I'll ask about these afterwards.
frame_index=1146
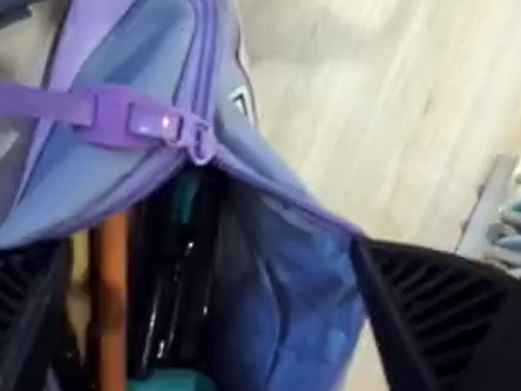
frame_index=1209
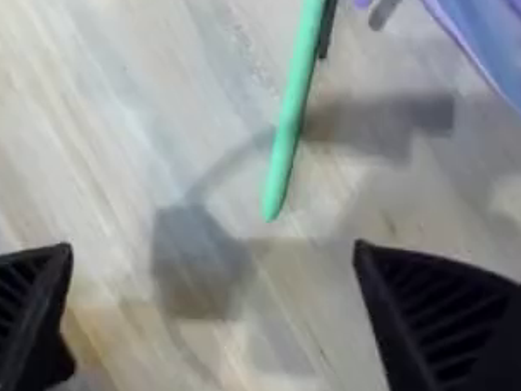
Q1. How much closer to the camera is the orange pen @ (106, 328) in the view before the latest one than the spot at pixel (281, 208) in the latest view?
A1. 9.3 centimetres

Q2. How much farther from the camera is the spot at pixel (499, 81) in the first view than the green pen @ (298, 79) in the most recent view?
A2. 10.8 centimetres

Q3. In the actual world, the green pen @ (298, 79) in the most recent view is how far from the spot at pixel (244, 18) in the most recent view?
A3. 4.3 centimetres

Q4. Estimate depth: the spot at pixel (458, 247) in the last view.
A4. 31.0 centimetres

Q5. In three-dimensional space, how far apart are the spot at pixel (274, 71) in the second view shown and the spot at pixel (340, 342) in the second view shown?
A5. 14.2 centimetres

